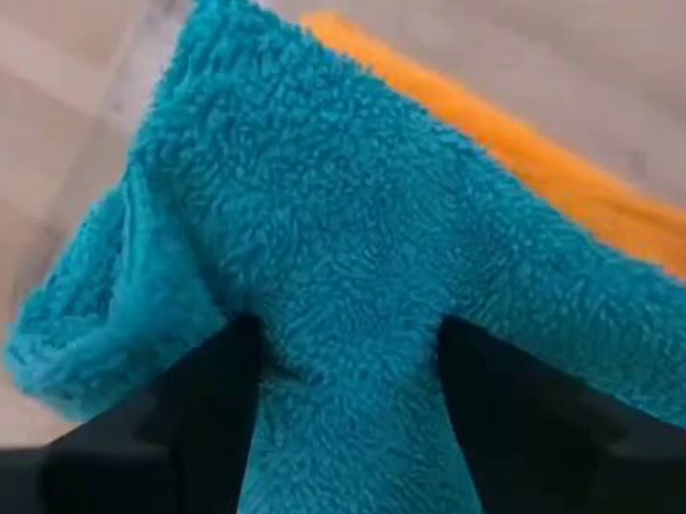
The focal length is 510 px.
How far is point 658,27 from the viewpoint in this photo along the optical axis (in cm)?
13.4

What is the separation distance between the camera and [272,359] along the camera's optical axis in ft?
0.348

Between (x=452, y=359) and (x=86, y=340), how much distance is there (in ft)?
0.233

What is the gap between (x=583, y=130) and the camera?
136 mm

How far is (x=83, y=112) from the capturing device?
133 mm

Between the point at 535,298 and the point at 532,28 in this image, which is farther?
the point at 532,28

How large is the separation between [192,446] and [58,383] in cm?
5.1

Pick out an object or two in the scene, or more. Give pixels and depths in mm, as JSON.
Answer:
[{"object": "orange towel", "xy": [625, 207], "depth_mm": 135}]

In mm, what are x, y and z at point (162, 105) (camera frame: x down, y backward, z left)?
(-29, -94, 34)

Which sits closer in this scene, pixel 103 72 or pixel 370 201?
pixel 370 201

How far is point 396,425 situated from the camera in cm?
10.9

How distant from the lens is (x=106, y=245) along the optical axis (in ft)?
0.335

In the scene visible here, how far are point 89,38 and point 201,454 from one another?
0.119m

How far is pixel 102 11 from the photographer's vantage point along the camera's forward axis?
131mm

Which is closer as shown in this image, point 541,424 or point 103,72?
point 541,424

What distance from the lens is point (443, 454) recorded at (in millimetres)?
111

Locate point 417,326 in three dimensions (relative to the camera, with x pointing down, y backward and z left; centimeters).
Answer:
(1.4, -10.6, -1.5)

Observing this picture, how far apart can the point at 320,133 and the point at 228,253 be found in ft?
0.098
